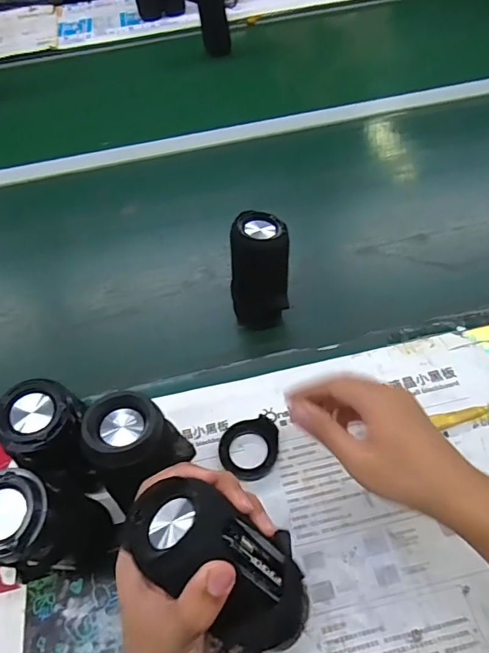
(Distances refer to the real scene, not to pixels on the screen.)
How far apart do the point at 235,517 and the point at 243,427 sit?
0.192 m

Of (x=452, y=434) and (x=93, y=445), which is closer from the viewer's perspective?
(x=93, y=445)

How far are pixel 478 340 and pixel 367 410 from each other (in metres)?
0.262

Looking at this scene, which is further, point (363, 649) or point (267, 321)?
point (267, 321)

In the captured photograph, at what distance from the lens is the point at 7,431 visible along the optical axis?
0.347 meters

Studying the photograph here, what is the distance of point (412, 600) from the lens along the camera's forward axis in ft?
1.273

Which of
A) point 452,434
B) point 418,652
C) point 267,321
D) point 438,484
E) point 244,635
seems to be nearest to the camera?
point 244,635

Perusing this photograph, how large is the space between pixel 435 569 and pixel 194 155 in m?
0.852

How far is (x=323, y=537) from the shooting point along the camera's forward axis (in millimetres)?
421

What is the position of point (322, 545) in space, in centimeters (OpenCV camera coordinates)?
(7.3, 20.4, 41.7)

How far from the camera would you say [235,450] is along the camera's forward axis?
480 millimetres

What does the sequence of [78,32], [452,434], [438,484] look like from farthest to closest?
[78,32], [452,434], [438,484]

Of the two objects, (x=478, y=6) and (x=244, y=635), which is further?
(x=478, y=6)

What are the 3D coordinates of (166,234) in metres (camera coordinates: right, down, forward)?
(-0.176, -0.209, 1.009)

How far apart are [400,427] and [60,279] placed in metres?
0.906

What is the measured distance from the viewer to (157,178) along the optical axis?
95.1 centimetres

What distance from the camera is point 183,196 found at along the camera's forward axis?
3.217ft

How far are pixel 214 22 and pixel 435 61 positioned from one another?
0.780 metres

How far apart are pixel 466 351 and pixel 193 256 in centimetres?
65.2

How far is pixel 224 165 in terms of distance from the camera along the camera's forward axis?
97.8cm

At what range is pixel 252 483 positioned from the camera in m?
0.454

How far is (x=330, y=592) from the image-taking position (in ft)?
1.296

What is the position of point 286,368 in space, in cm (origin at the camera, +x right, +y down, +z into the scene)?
(5.1, 5.0, 53.6)
